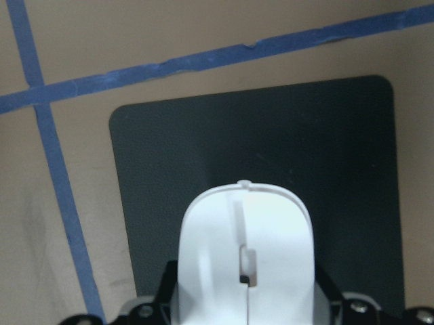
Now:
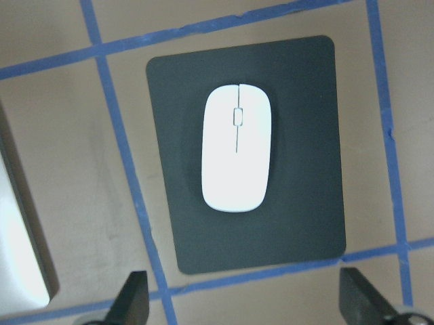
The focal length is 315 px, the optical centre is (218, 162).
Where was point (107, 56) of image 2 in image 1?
[51, 104]
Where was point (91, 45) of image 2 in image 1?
[27, 87]
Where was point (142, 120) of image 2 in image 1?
[102, 199]
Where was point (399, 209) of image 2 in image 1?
out of view
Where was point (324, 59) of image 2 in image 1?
[378, 111]
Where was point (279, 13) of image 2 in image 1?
[309, 42]
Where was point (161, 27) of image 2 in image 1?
[133, 62]
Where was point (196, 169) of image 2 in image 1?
hidden
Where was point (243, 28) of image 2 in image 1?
[255, 65]
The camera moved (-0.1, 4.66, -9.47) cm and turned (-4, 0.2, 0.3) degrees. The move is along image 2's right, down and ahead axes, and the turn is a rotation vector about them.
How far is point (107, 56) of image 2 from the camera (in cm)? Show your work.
Same point in image 1: (51, 104)
Lens distortion: small
Corrected for the turn = (51, 104) rotated by (4, -0.2, -0.3) degrees = (47, 82)
Parallax in x = 47 - 107 = -60 px
Pixels from centre = 47 - 218 = -171 px
Depth = (focal length * move right - pixels from centre * move ahead) / parallax = (315 * (-0.1) - (-171) * (-9.47)) / (-60) = (-31.5 - 1619.37) / (-60) = -1650.87 / (-60) = 27.5 cm
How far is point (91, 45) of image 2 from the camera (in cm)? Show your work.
Same point in image 1: (27, 87)
Lens distortion: small
Corrected for the turn = (27, 87) rotated by (4, -0.2, -0.3) degrees = (21, 64)
Parallax in x = 21 - 91 = -70 px
Pixels from centre = 21 - 218 = -197 px
Depth = (focal length * move right - pixels from centre * move ahead) / parallax = (315 * (-0.1) - (-197) * (-9.47)) / (-70) = (-31.5 - 1865.59) / (-70) = -1897.09 / (-70) = 27.1 cm
